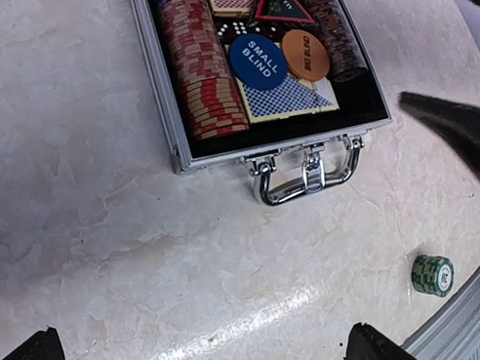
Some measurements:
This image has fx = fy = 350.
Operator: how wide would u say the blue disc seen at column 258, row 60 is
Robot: About 4.7 centimetres.
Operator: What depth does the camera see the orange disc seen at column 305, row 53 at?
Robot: Its depth is about 26.4 centimetres.
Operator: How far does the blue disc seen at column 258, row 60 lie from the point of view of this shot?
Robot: 24.7 centimetres, roughly.
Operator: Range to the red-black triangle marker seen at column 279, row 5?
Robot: Close to 25.9 centimetres.
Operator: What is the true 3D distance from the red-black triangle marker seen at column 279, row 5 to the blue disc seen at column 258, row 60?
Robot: approx 6.3 centimetres
